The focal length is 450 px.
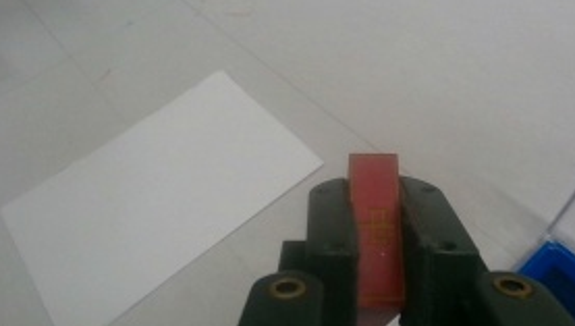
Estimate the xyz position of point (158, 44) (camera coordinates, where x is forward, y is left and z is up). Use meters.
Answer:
(0.333, 0.089, 0.083)

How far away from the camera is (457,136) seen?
233mm

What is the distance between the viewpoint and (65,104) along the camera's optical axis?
312mm

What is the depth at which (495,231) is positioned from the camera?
196 mm

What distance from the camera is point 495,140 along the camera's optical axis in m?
0.227

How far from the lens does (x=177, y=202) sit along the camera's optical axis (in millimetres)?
244

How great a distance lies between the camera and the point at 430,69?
26.7cm

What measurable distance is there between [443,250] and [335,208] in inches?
1.02

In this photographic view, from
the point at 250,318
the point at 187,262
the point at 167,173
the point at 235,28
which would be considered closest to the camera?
the point at 250,318

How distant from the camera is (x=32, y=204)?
263 mm

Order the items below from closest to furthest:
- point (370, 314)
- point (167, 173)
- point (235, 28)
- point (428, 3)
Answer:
point (370, 314), point (167, 173), point (428, 3), point (235, 28)

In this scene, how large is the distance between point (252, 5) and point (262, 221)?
0.609 feet

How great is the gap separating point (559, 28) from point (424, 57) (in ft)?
0.283

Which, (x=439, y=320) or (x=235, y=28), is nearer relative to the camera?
(x=439, y=320)

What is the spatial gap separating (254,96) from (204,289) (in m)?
0.124

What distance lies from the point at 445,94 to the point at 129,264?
0.626 ft

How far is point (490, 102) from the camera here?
0.243m

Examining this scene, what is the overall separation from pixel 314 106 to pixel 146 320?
0.144m

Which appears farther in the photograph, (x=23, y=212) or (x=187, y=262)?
(x=23, y=212)

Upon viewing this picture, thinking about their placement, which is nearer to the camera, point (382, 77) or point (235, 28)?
point (382, 77)

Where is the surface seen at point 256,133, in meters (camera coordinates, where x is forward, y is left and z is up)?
(0.262, 0.017, 0.016)

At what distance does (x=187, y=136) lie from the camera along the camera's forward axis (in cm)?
27.2

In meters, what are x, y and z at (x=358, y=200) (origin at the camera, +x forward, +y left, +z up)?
(0.097, -0.015, -0.008)
